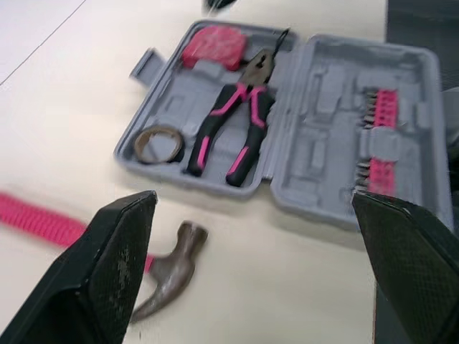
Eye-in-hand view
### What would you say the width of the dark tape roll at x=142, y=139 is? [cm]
4.1 cm

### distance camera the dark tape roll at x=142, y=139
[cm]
23.8 cm

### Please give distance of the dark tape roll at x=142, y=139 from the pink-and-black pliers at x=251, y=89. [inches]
4.3 in

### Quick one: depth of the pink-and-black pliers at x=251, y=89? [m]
0.266 m

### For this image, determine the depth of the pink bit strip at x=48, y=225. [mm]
199 mm

